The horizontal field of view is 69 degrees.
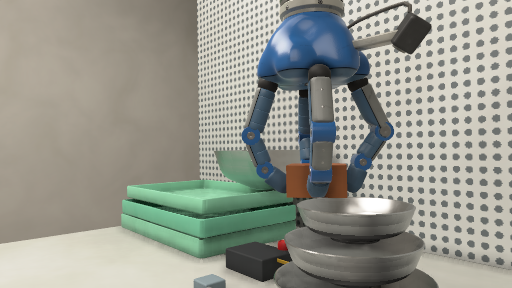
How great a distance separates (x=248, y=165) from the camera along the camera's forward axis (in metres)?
1.12

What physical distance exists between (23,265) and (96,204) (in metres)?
1.43

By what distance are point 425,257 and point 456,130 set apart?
1.128 ft

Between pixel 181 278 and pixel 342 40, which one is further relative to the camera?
pixel 181 278

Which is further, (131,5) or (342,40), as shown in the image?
(131,5)

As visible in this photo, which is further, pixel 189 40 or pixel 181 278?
pixel 189 40

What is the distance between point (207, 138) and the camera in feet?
6.09

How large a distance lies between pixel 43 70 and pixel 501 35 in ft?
7.36

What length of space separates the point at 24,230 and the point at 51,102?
747mm

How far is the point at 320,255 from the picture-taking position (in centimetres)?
52.7

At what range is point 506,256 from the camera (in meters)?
0.88

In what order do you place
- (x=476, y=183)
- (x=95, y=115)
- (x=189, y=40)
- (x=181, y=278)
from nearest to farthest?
(x=181, y=278) < (x=476, y=183) < (x=95, y=115) < (x=189, y=40)

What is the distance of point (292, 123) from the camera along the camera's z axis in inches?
55.42

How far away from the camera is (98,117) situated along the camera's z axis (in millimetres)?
2366

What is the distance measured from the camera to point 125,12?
98.16 inches

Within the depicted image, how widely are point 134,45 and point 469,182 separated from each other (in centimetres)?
223.6

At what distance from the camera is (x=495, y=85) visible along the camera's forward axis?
35.14 inches

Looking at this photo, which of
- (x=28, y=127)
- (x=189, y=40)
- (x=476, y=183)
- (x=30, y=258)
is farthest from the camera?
(x=189, y=40)

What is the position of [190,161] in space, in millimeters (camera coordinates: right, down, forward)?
(-494, 132, 2794)

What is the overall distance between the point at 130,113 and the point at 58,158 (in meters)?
0.53

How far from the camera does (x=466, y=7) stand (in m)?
0.94

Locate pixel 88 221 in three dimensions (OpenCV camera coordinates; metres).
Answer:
(-1.046, 0.484, 2.314)

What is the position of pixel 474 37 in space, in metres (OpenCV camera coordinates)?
(0.547, -0.266, 0.927)
